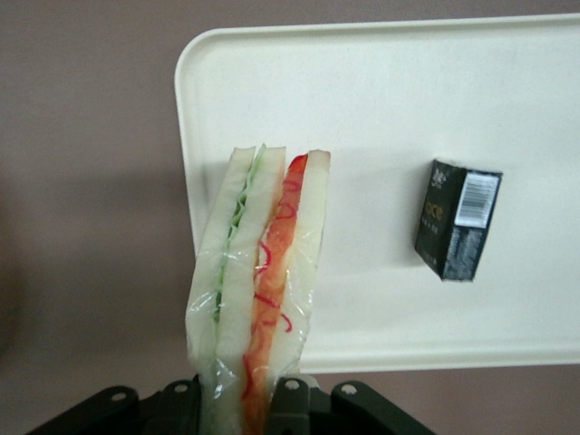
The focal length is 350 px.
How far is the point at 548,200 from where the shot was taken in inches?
10.58

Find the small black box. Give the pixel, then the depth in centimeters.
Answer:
[457,220], 22.0 centimeters

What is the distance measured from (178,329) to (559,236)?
323 mm

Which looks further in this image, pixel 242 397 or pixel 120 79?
pixel 120 79

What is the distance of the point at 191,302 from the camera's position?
0.445ft

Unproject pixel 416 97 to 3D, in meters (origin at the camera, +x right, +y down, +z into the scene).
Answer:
(0.088, -0.088, 0.248)

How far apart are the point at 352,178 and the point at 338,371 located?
0.552 ft

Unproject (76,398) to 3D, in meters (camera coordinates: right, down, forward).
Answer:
(-0.201, 0.164, 0.325)

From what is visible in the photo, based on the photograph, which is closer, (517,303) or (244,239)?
(244,239)

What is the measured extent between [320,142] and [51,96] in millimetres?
196

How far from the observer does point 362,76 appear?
24.5 centimetres

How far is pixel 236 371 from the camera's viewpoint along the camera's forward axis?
0.391ft

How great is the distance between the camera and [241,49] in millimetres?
239

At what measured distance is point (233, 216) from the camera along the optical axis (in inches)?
6.10

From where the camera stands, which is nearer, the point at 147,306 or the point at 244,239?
the point at 244,239

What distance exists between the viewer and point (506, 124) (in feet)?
0.831

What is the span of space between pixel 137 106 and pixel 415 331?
0.285 metres

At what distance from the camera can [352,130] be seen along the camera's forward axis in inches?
10.03
